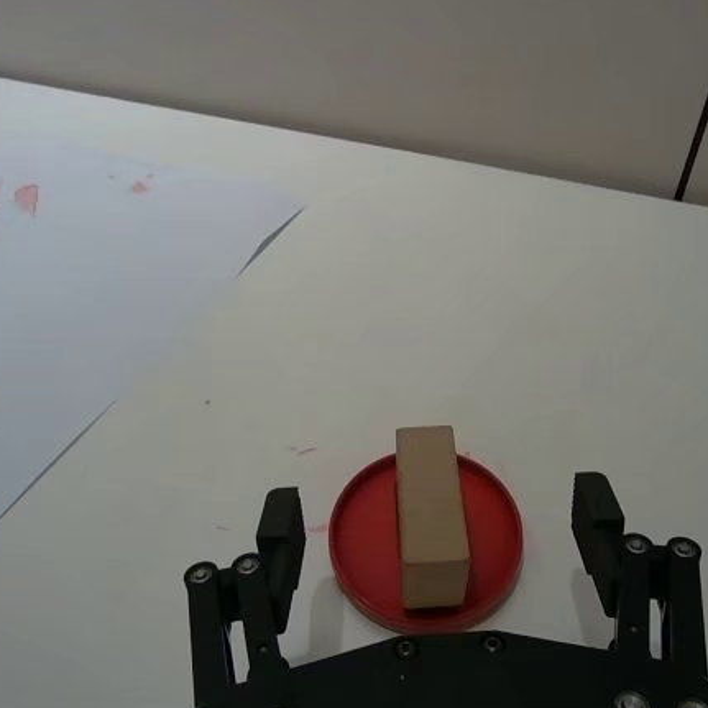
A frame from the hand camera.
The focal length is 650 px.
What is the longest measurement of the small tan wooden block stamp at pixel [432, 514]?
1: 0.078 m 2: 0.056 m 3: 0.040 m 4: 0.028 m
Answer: 2
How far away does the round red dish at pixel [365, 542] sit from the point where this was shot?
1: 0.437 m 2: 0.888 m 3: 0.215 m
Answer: 3
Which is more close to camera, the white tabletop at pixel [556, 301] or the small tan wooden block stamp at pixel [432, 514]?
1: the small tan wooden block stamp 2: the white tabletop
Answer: 1
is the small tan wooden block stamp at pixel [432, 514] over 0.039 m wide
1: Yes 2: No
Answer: 2
